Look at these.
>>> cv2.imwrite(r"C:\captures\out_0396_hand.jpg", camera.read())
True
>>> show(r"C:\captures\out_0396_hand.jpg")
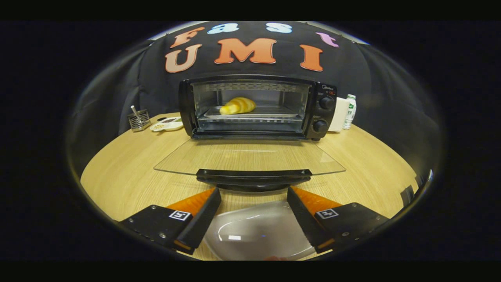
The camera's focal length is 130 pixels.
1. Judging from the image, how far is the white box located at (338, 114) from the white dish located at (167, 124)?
606 millimeters
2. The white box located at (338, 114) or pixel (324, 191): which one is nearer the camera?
pixel (324, 191)
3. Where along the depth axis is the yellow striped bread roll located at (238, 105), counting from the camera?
303 millimeters
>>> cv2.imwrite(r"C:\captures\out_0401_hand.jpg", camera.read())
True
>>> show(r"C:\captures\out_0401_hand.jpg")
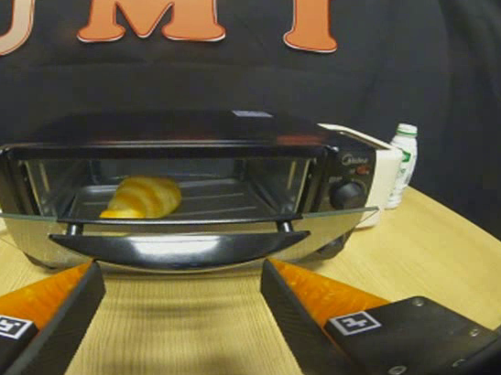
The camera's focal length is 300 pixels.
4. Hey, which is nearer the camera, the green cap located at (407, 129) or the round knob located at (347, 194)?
the round knob
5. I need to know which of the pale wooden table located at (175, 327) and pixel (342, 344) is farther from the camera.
the pale wooden table located at (175, 327)
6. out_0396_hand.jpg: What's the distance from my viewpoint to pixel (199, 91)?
256 millimeters
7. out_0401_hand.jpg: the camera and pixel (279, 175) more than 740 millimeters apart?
no
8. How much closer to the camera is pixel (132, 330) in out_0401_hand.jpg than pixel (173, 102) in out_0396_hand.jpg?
574 millimeters
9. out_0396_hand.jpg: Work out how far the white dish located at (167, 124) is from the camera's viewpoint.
403 millimeters
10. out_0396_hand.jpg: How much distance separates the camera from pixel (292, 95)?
343 millimeters
